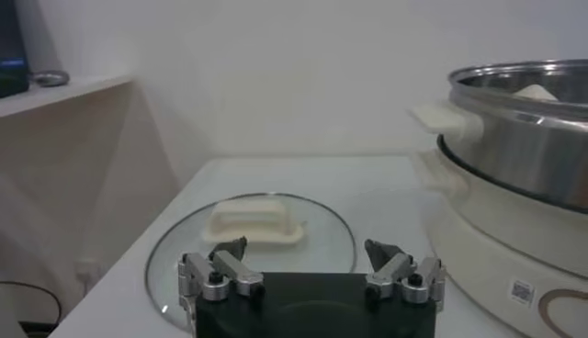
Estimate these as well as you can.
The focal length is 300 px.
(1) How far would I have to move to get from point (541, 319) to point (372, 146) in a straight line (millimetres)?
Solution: 468 millimetres.
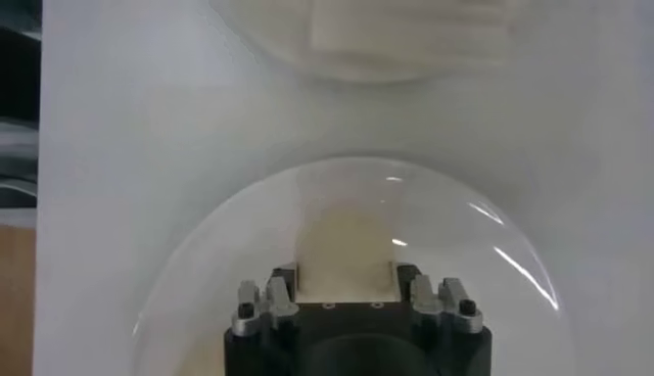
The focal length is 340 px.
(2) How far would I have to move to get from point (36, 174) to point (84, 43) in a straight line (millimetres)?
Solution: 672 millimetres.
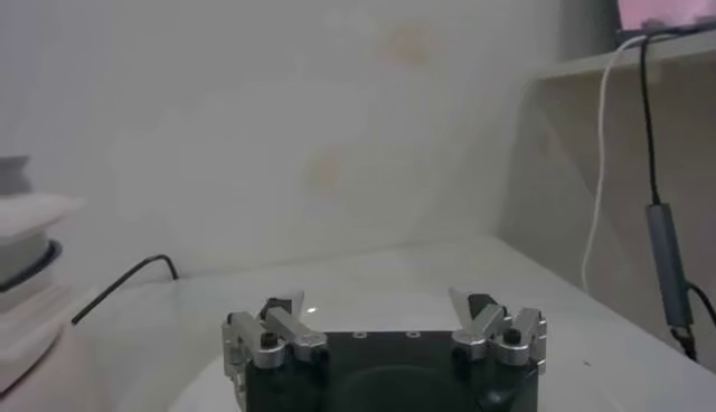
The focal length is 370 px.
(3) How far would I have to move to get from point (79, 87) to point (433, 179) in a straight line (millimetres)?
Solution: 535 millimetres.
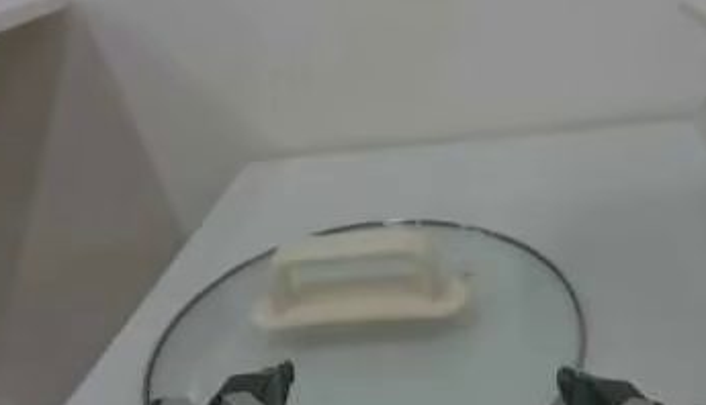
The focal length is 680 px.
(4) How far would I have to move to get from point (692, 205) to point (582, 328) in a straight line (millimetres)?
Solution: 178 millimetres.
